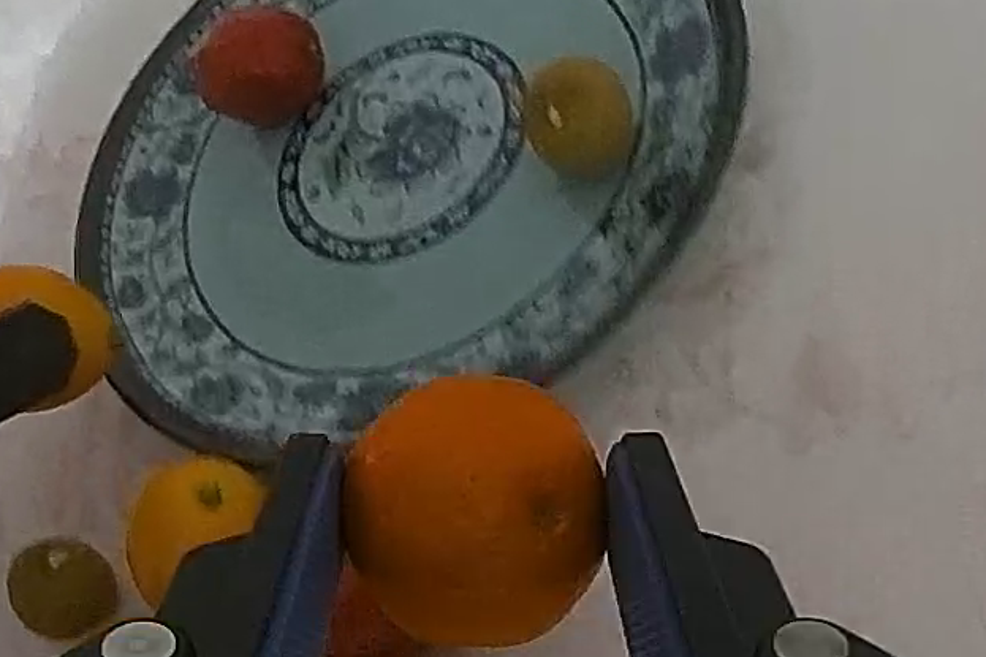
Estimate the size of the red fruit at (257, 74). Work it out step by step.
Real size ≈ 3.1 cm
Edges: (257, 7), (257, 125)
Size in pixels = 125 - 7 = 118 px
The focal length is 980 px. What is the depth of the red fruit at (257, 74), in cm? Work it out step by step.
Distance from the camera = focal length * real size / size in pixels = 980 * 3.1 / 118 = 25.7 cm
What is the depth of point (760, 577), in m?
0.089
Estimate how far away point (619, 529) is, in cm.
10.5
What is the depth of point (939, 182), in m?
0.180
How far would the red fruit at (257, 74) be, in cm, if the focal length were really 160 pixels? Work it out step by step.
Distance from the camera = focal length * real size / size in pixels = 160 * 3.1 / 118 = 4.2 cm
